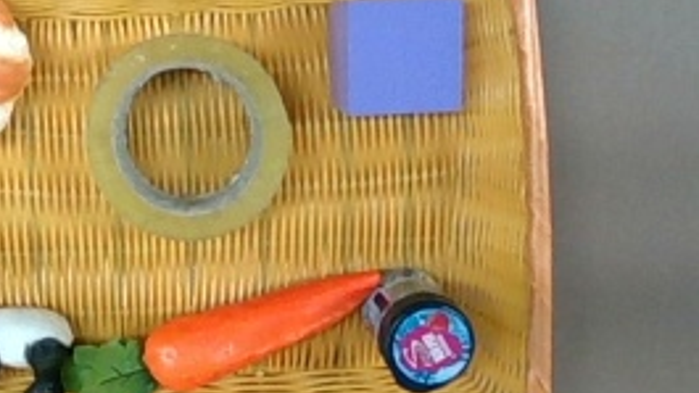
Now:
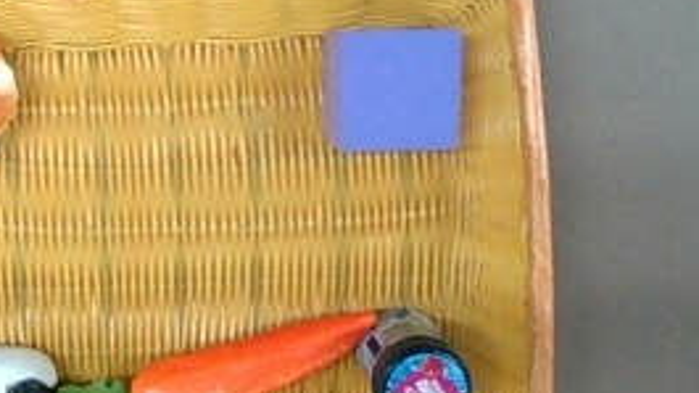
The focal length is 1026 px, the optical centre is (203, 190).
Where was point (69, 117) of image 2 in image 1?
[82, 85]
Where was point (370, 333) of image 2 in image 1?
[376, 290]
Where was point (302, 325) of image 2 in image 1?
[309, 285]
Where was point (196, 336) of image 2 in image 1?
[206, 296]
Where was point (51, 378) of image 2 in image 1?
[67, 338]
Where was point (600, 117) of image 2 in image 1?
[594, 81]
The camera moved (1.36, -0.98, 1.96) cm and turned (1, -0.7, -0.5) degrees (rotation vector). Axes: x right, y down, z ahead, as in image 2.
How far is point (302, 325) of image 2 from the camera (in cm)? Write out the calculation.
Same point in image 1: (309, 285)
Lens distortion: small
Without the rotation = (309, 285) rotated by (-1, 0.7, 0.5) degrees = (321, 304)
Disparity in y = 304 - 325 = -21 px
Pixels from centre = 304 - 190 = 114 px
Depth = (focal length · move down - pixels from centre · move ahead) / disparity = (1026 · (-0.98) - 114 · 1.96) / (-21) = (-1005.48 - 223.44) / (-21) = -1228.92 / (-21) = 58.5 cm
